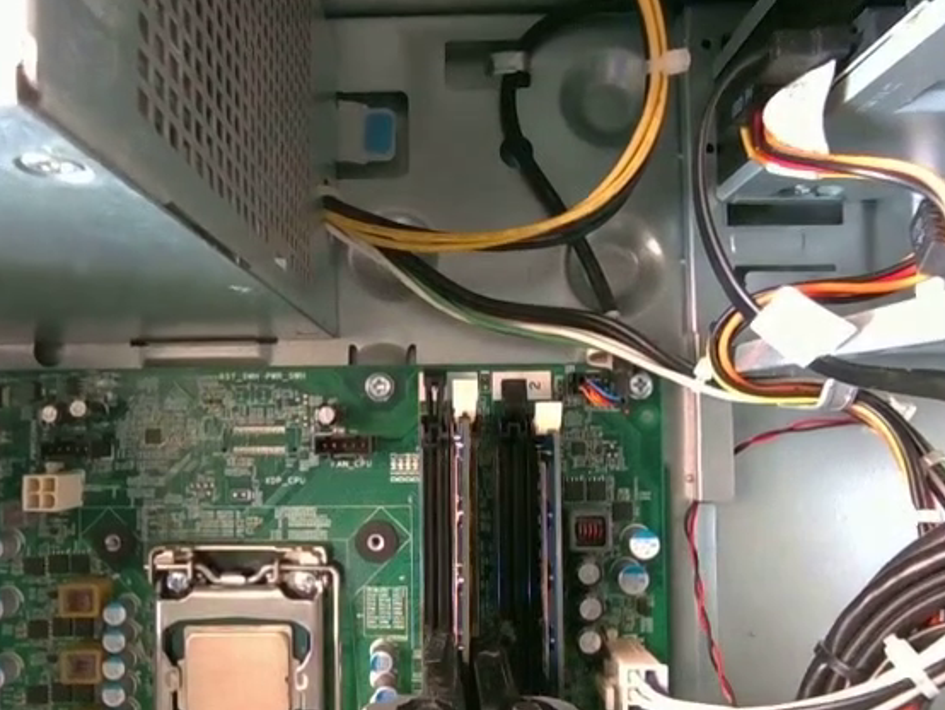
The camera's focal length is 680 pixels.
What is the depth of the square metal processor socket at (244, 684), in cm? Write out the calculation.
Real size ~ 3.1 cm
Edge pixels: (179, 684), (294, 684)
Size in the image = 294 - 179 = 115 px
Distance = focal length * real size / size in the image = 680 * 3.1 / 115 = 18.3 cm
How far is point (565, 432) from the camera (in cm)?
18.5
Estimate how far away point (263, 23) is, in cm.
12.2
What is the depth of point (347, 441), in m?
0.19
